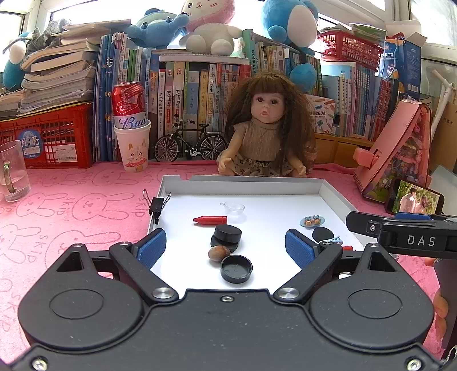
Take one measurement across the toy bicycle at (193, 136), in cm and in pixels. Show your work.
True span ≈ 15.0 cm
Opposite edges: (159, 138), (222, 136)
Apparent span = √((222 − 159)² + (138 − 136)²) = 63 px
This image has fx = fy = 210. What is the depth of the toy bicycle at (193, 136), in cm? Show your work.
Depth = focal length × true span / apparent span = 210 × 15.0 / 63 = 50.0 cm
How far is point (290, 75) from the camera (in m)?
0.479
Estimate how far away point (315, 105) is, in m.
0.495
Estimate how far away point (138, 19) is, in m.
0.421
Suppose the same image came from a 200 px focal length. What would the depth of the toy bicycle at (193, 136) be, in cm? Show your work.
Depth = focal length × true span / apparent span = 200 × 15.0 / 63 = 47.6 cm
